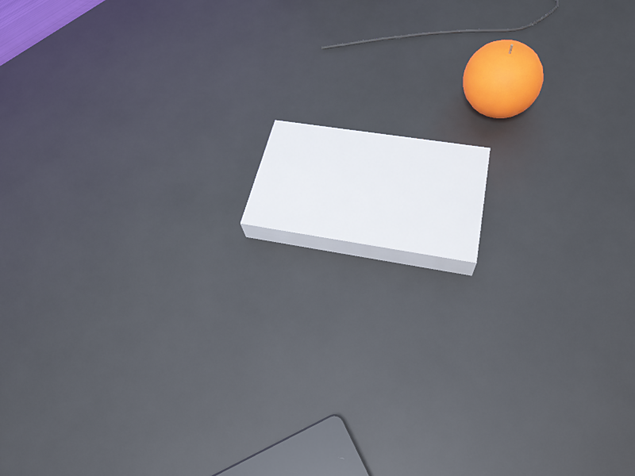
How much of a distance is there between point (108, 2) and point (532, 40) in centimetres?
54.2

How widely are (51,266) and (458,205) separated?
40.5cm

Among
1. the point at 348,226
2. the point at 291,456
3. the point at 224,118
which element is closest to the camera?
the point at 291,456

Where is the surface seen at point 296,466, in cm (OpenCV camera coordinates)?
(-1.7, 18.1, 44.8)

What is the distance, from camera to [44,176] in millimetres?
622

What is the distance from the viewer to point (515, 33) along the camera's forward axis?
65.9 cm

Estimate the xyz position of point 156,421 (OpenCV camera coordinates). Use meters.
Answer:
(-0.139, 0.158, 0.486)

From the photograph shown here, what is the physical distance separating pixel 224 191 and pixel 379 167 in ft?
0.541

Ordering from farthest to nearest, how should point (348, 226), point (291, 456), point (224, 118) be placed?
1. point (224, 118)
2. point (348, 226)
3. point (291, 456)

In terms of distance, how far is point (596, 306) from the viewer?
1.636 feet

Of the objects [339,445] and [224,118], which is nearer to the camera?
[339,445]

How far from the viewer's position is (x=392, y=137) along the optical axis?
0.568 meters

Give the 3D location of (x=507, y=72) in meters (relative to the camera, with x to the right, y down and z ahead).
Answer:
(0.184, -0.160, 0.545)

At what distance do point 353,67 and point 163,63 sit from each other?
0.232 meters

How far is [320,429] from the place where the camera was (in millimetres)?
459

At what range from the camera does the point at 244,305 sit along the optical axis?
0.529m

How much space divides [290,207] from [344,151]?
0.272 feet

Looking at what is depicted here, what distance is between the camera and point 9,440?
1.606 feet

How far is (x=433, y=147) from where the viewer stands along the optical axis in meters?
0.558

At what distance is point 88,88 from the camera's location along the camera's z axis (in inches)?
26.73

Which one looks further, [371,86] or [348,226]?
[371,86]

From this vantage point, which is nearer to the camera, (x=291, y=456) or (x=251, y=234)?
(x=291, y=456)

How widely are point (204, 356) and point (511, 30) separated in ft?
1.649
